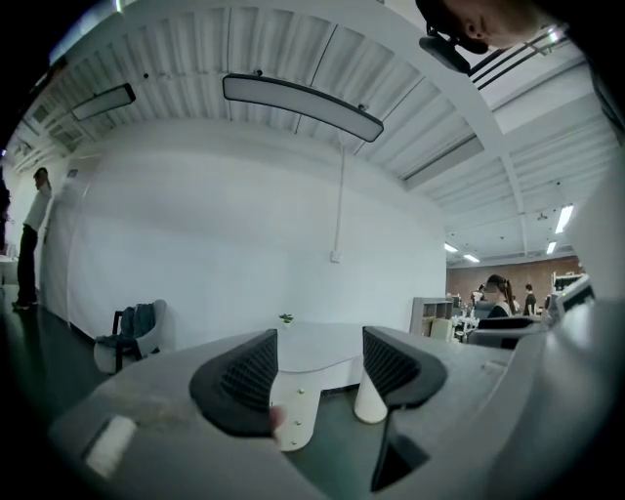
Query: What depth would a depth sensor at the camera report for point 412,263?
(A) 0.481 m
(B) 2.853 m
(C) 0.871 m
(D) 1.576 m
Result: D
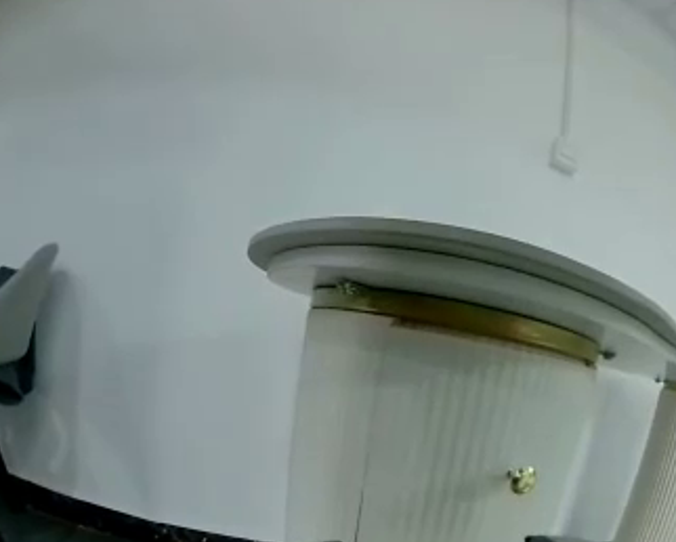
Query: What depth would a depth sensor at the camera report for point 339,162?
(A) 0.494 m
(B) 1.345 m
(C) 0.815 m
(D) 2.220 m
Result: C
